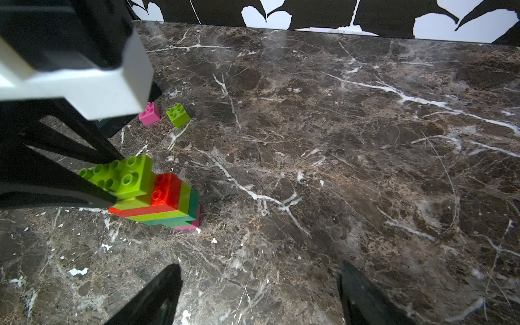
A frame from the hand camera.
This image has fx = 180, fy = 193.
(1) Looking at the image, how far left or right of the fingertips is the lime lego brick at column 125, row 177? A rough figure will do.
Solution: Left by 110 millimetres.
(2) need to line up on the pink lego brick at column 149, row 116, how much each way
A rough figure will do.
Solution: Left by 217 millimetres and up by 11 millimetres.
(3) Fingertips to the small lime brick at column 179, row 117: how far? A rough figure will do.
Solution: 316 millimetres.
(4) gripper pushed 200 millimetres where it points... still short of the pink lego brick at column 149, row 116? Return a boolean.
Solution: True
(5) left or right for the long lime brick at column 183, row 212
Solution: Left.
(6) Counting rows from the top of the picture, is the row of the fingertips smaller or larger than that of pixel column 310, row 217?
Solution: Larger.
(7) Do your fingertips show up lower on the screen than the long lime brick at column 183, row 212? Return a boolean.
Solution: True.
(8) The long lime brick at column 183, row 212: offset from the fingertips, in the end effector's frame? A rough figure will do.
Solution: Left by 81 millimetres, down by 40 millimetres and forward by 91 millimetres.
